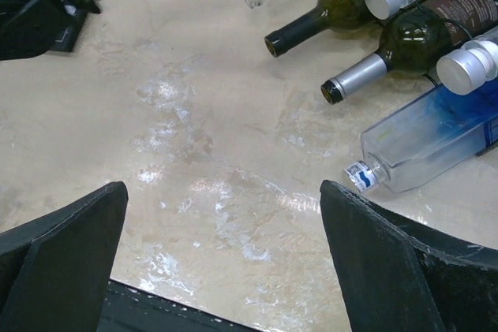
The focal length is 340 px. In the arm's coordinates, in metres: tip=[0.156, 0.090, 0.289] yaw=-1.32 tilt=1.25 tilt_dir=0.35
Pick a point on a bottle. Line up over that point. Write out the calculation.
Bottle: pixel (418, 38)
Where the gripper would land: (291, 264)
Offset right in the picture ≈ 0.159 m
Offset up in the picture ≈ 0.213 m
Picture right, in the arm's axes = (cos(yaw), sin(yaw)) = (cos(-1.32), sin(-1.32)) = (0.248, -0.969)
Picture up, in the arm's axes = (-sin(yaw), cos(yaw)) = (0.969, 0.248)
Move = offset right × picture right + offset up × picture up = 0.159 × (0.248, -0.969) + 0.213 × (0.969, 0.248) = (0.246, -0.101) m
Target = tip + move = (0.156, 0.090) + (0.246, -0.101) = (0.402, -0.011) m
Distance to move = √(0.246² + (-0.101)²) = 0.266 m
Lined up before the move (within 0.02 m)? 0.266 ≥ 0.02, so no
